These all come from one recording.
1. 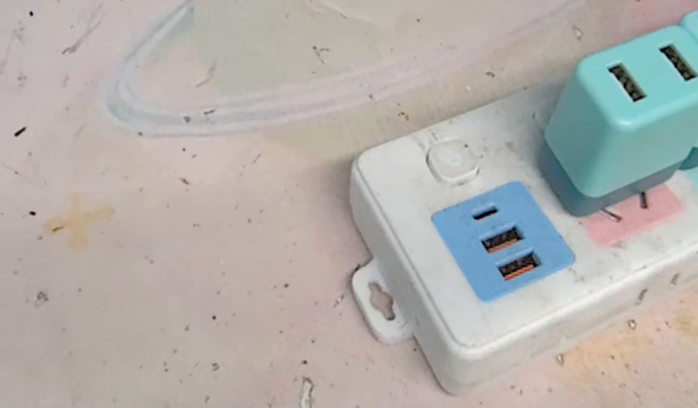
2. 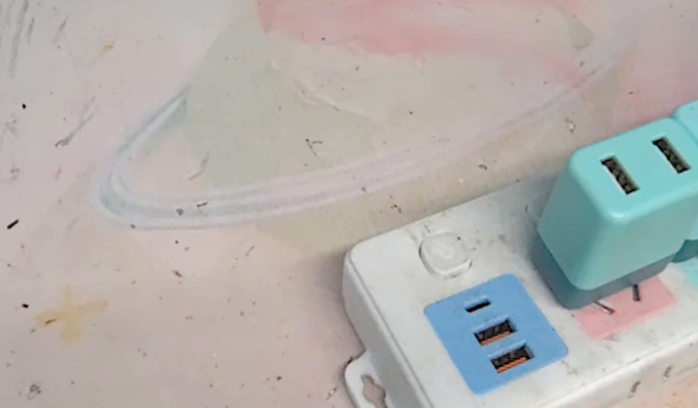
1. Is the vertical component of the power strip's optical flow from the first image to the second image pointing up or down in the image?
Down
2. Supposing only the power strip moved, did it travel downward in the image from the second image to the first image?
No
